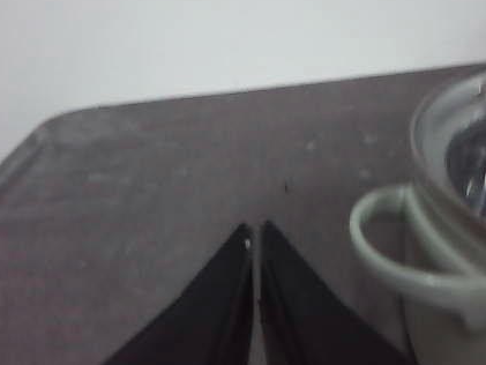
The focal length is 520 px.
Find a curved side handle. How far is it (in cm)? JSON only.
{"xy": [462, 291], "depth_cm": 19.6}
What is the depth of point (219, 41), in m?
0.756
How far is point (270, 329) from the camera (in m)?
0.098
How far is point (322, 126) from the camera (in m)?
0.636
